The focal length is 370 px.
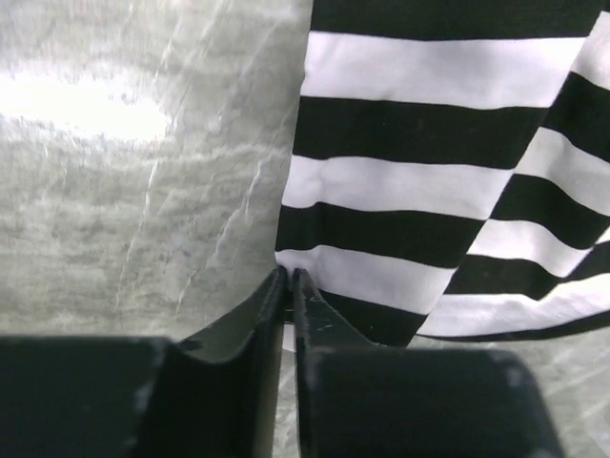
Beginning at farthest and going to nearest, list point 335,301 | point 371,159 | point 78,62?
point 335,301
point 371,159
point 78,62

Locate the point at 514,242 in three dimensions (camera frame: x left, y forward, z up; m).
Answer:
(-0.091, 0.160, -0.005)

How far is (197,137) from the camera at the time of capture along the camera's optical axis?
120mm

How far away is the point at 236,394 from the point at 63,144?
10.3 centimetres

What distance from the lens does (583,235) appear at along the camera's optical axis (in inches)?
5.73

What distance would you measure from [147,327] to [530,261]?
0.168 metres

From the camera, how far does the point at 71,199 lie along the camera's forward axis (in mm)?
123

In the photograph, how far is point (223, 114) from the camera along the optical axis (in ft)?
0.387

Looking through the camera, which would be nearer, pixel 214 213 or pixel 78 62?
pixel 78 62

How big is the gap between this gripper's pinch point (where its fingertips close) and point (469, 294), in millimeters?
85

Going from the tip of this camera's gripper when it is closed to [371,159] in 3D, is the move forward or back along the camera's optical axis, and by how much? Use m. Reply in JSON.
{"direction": "back", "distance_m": 0.021}

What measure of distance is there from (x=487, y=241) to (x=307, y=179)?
85 millimetres

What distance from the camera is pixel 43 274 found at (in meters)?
0.134

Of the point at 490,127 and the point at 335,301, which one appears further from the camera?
the point at 335,301

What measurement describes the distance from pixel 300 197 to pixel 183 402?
0.335 ft

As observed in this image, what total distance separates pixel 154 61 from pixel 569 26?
0.396 ft

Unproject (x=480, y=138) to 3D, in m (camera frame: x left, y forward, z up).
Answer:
(-0.059, 0.123, 0.031)

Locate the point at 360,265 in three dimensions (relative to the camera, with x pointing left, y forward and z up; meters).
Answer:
(-0.022, 0.145, -0.013)

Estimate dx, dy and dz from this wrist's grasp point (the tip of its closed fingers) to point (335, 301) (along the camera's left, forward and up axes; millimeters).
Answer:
(-19, 1, -11)

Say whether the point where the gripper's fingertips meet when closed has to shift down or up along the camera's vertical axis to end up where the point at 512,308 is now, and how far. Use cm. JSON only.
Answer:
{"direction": "down", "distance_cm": 1.9}

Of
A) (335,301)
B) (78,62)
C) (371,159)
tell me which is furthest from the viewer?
(335,301)

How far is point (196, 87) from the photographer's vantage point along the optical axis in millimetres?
113

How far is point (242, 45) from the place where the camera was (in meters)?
0.109

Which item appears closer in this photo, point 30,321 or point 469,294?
point 30,321

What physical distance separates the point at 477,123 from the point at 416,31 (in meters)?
0.035

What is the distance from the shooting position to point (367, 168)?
0.426ft

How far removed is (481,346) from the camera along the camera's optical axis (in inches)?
7.46
